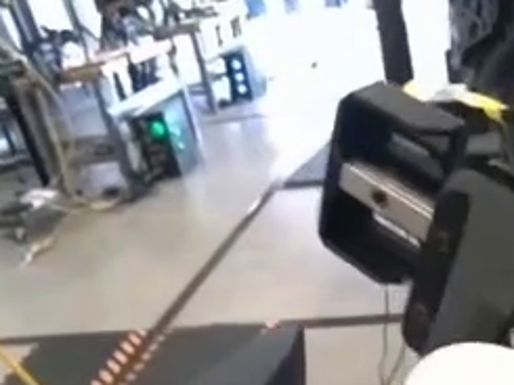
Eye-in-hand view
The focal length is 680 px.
Question: Of the spot at 39,222 and the spot at 1,331, is the latter farther from the camera?
Answer: no

Question: Camera-to-spot at 319,269 range? Roughly is fine.
Answer: around 3.0 m

Question: depth of the spot at 112,57
Roughly is fine.
Answer: around 4.7 m

Question: Determine whether the spot at 118,250 is positioned farther from the camera than the spot at 265,357.
Answer: yes

